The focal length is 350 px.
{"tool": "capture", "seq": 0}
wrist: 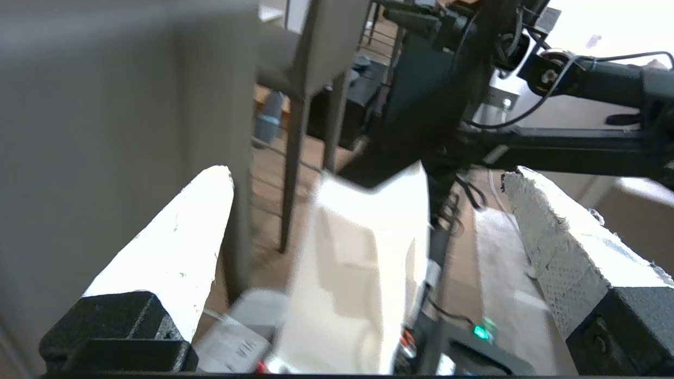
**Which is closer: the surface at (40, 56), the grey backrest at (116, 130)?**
surface at (40, 56)

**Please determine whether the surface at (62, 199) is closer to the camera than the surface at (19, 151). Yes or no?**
No.

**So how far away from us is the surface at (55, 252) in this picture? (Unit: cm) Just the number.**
23.4

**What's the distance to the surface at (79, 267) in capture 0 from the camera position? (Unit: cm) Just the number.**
26.1

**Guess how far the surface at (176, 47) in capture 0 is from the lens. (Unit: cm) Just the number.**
30.1

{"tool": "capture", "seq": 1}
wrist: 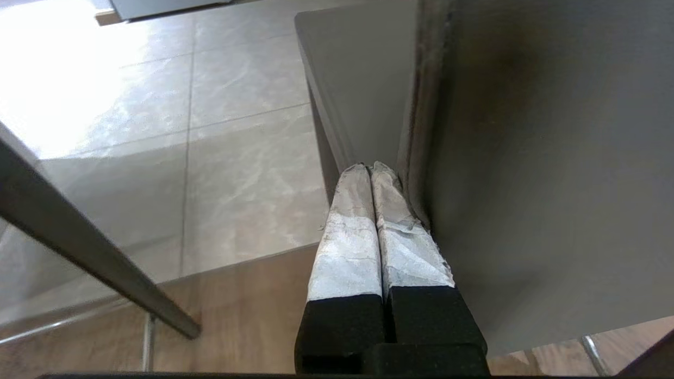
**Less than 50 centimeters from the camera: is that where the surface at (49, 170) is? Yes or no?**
No.

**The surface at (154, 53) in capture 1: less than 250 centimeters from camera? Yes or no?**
Yes.

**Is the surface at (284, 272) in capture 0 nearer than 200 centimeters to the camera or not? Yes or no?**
Yes.

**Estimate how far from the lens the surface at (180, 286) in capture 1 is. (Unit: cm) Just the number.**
77.7

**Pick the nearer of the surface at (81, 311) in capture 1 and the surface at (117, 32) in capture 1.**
surface at (81, 311) in capture 1

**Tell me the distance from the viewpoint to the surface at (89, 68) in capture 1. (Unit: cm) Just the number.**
138.4

